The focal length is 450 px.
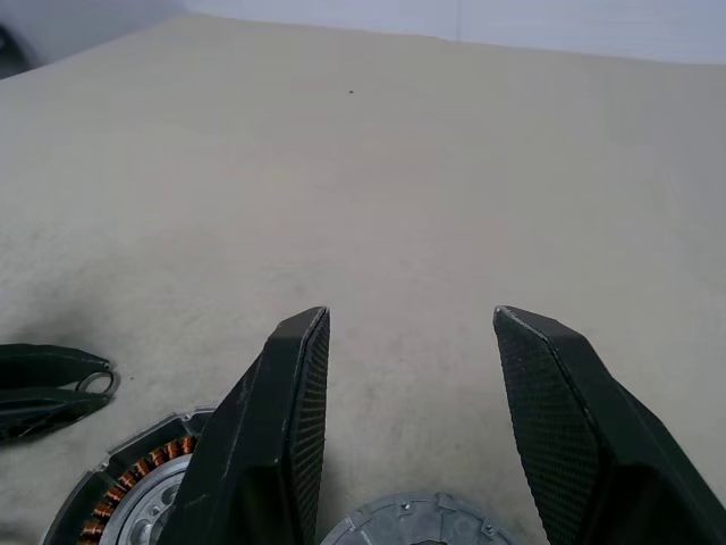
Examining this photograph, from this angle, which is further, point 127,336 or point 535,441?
point 127,336

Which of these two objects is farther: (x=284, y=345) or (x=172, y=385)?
(x=172, y=385)

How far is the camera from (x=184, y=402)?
0.220m

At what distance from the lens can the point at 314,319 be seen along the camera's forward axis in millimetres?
90

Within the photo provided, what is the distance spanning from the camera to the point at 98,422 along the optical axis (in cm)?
21.5

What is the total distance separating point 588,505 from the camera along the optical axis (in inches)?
2.49

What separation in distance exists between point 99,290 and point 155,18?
2.667 ft

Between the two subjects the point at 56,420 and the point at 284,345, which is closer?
the point at 284,345

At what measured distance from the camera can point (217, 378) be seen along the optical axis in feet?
0.748

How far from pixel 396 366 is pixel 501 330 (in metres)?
0.130

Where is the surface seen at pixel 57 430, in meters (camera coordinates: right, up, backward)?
(-0.144, -0.077, -0.214)

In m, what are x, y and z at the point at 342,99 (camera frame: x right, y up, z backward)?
(-0.015, 0.180, -0.466)

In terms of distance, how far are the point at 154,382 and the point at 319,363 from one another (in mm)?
180

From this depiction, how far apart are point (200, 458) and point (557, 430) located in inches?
2.16

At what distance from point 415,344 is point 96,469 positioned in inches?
5.84

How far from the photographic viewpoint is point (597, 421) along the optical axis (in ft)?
0.204

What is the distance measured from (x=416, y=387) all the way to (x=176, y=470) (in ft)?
0.356

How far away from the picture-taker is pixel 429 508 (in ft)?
0.485

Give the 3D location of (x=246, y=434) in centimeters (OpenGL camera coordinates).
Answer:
(-1.5, -2.3, -6.3)

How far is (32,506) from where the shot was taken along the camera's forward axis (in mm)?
188

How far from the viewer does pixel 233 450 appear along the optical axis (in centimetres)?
6.1
